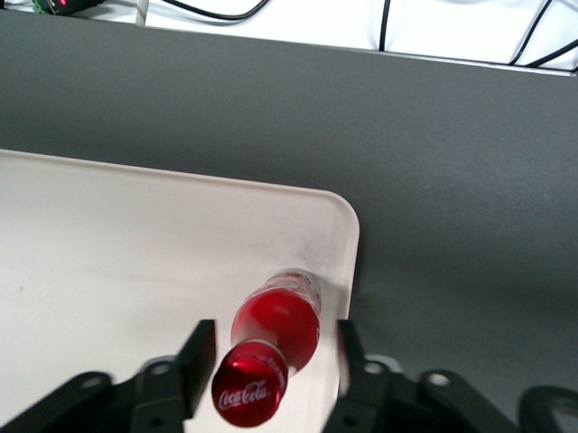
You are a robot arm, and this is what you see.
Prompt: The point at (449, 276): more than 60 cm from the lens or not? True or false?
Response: false

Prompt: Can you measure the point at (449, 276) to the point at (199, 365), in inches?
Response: About 9.8 in apart.

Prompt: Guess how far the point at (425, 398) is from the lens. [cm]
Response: That's 9.6 cm.

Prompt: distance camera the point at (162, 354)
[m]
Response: Roughly 0.318 m.

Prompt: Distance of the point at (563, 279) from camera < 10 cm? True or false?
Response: false

